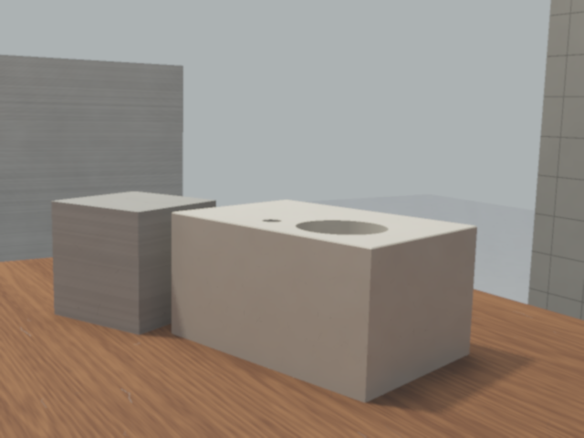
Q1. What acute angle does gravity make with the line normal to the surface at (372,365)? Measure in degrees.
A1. 90

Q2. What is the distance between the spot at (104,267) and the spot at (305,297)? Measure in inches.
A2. 4.8

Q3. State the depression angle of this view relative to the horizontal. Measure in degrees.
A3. 9

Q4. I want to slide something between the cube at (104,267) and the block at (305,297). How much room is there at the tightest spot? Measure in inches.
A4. 0.4

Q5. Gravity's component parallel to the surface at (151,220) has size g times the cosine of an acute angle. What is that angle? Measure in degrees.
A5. 0

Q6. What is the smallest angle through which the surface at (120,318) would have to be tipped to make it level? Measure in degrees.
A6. 90

